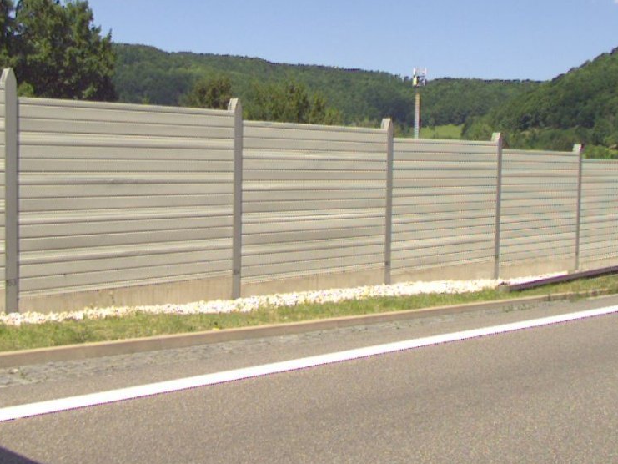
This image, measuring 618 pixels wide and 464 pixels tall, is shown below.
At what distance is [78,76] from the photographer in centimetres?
3682

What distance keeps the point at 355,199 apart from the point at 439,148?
9.23 feet

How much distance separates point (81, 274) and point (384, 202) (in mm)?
6766

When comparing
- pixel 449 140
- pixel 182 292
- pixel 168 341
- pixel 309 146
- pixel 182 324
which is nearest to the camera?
pixel 168 341

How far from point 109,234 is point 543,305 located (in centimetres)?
751

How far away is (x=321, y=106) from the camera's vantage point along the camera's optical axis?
49.8m

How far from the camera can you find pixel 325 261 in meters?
14.8

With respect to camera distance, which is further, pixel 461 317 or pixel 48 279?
pixel 461 317

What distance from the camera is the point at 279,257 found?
13881 millimetres

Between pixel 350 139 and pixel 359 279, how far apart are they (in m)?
2.45

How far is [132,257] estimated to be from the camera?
11.6 metres

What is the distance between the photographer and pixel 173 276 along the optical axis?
39.9ft

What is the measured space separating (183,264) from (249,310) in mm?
1437

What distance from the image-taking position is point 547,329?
38.4ft

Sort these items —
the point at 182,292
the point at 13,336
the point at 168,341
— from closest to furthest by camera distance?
the point at 13,336 → the point at 168,341 → the point at 182,292

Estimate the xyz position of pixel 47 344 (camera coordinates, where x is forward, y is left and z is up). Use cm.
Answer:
(840, 274, -114)

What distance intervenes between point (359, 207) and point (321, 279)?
1610mm

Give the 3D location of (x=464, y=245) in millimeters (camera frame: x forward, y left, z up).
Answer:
(18048, -3136, -262)

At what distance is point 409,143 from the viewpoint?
16.4 m

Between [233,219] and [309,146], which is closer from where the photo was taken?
[233,219]

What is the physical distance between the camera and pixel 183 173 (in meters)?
12.2

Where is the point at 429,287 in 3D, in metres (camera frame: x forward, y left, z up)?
(16.08, -2.18, -0.99)

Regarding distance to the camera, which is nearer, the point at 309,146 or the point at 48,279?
the point at 48,279
